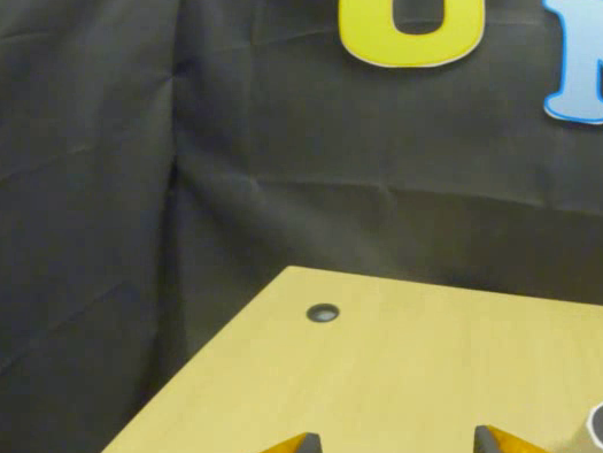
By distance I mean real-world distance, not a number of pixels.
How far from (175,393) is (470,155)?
0.699m

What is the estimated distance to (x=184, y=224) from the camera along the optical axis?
1.033m

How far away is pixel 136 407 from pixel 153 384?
9.9cm

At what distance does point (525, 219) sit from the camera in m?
0.631

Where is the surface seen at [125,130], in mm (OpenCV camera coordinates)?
(-453, -282, 824)

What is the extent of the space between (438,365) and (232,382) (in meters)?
0.309

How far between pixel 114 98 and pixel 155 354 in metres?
0.773

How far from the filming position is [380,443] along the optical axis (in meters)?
0.350

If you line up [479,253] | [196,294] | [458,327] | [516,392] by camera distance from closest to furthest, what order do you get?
[516,392] → [458,327] → [479,253] → [196,294]

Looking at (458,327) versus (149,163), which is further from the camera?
(149,163)

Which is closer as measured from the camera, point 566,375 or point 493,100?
point 566,375

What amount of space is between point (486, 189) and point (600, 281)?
1.110 feet

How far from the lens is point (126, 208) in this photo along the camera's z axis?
2.827ft

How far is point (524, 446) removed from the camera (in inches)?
3.56

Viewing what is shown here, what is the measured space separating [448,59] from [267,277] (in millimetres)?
744

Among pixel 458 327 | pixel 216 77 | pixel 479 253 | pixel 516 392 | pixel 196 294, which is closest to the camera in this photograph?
pixel 516 392

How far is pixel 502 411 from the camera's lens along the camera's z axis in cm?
36.2

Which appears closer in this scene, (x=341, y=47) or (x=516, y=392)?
(x=516, y=392)

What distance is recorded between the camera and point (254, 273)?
1003 mm

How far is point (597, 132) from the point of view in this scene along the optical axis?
1.673ft

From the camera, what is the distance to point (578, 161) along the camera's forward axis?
54.7 cm

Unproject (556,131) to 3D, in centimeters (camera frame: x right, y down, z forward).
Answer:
(45.9, -22.8, 55.4)

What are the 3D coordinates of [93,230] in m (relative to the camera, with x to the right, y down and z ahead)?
(-0.499, -0.011, 0.775)
